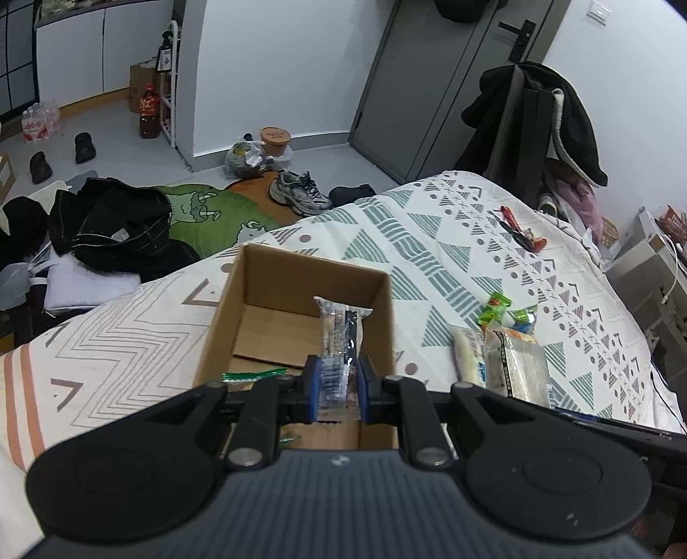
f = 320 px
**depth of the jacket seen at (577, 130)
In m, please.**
~0.652 m.

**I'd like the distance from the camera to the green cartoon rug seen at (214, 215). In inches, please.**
~43.0 in.

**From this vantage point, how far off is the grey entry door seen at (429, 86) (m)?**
~1.242 m.

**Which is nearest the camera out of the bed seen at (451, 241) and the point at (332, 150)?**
The bed seen at (451, 241).

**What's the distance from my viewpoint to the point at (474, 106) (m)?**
~0.872 m.

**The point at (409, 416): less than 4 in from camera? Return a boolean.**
True

